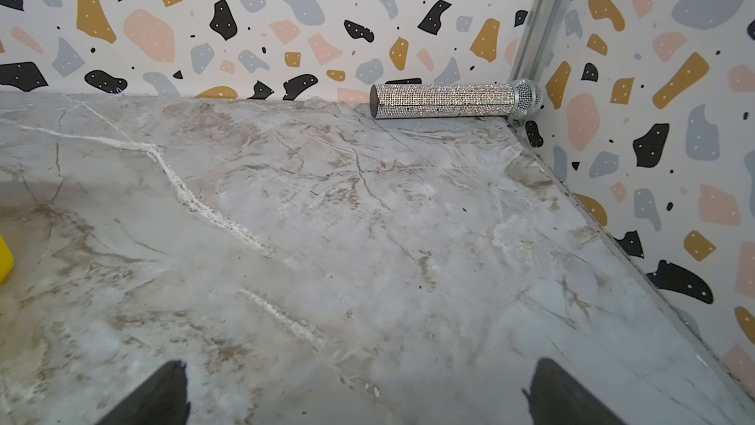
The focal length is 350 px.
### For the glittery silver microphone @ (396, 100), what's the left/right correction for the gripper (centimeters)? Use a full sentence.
To be in line with the glittery silver microphone @ (396, 100), the fingertips should slide 4.9 cm right.

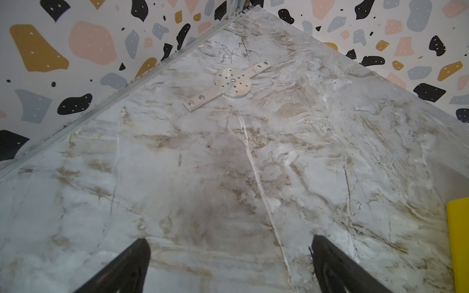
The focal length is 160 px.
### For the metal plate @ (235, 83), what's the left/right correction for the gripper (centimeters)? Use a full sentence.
To be in line with the metal plate @ (235, 83), the fingertips should slide 1.1 cm right.

